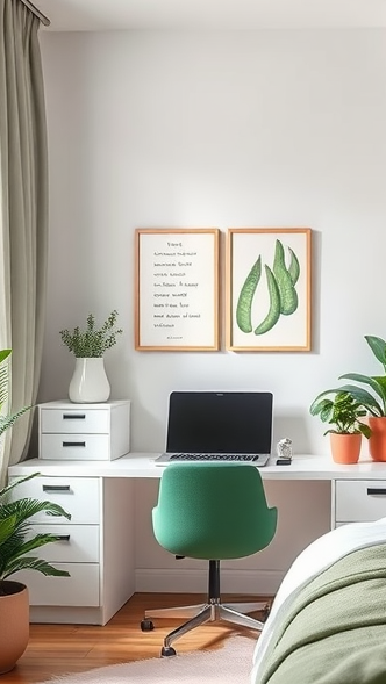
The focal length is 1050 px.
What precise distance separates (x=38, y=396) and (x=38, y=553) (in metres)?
0.92

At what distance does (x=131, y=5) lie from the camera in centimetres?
458

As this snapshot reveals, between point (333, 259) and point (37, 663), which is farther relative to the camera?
point (333, 259)

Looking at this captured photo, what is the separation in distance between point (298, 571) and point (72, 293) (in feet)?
7.82

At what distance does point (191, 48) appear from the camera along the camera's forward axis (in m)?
4.95

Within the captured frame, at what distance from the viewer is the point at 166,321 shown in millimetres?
4949

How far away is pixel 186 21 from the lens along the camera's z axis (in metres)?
4.80

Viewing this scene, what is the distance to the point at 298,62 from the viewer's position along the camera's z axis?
16.0ft

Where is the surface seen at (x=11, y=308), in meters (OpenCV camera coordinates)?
(-0.77, -0.14, 4.47)

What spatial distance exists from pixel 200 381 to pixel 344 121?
139 cm

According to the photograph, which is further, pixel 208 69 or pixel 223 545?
pixel 208 69

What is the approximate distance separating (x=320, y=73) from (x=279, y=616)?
2.97 m

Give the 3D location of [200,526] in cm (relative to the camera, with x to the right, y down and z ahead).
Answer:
(3, 67, 380)

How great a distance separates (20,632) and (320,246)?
7.25 feet

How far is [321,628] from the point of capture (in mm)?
2035

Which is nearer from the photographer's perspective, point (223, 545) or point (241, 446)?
point (223, 545)

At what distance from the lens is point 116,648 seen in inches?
159

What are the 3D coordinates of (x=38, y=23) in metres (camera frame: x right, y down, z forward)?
(-0.70, -1.46, 4.85)

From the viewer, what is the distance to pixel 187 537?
3829 mm

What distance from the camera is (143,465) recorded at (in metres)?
4.41

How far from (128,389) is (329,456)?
1.01 metres
